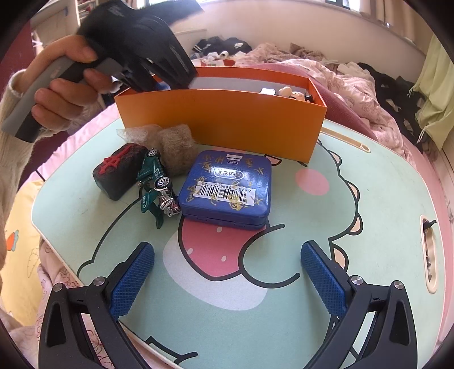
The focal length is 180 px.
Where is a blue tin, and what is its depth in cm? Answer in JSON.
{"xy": [226, 190], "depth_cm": 12.1}
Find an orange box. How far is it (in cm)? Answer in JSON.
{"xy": [276, 126], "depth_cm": 14.2}
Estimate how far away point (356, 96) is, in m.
0.40
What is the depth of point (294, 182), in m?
0.15
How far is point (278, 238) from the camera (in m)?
0.12
